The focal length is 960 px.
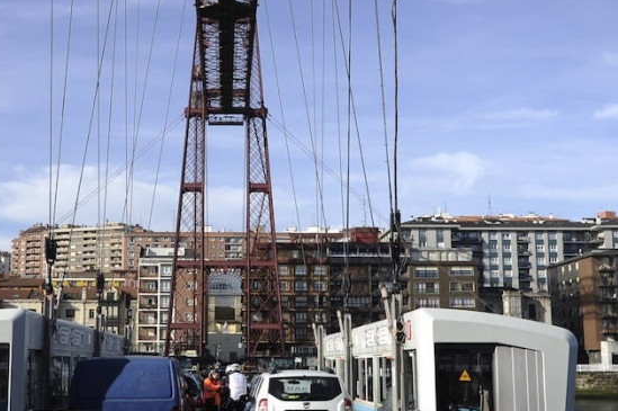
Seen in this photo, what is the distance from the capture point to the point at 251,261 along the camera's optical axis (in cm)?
6492

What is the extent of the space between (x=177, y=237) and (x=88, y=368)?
48.9 metres

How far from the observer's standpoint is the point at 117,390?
12923 mm

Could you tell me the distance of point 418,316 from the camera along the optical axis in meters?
10.9

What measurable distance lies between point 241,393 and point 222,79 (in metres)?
37.3

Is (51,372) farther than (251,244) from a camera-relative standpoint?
No

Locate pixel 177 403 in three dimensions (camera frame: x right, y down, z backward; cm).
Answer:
(-182, 273, -1311)

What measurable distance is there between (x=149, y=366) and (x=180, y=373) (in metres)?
1.60

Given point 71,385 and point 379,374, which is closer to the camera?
point 71,385

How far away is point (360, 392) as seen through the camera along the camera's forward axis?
1847cm

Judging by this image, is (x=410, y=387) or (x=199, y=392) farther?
(x=199, y=392)

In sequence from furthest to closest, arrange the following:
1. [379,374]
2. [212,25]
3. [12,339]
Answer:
[212,25] > [379,374] > [12,339]

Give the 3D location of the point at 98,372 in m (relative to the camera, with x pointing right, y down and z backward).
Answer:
(-2.91, 2.31, -13.07)

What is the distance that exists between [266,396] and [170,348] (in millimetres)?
49457

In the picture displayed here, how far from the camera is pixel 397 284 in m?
13.3

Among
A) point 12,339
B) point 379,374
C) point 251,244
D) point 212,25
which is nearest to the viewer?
point 12,339

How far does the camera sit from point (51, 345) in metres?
12.1

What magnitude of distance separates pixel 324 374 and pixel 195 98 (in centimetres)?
4346

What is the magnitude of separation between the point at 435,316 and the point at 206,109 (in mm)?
48439

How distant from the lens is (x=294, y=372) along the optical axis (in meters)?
17.6

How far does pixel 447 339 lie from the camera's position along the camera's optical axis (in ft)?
34.8

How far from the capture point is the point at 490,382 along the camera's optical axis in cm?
1077

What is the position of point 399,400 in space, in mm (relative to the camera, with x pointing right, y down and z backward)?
(1062, 2332, -11669)
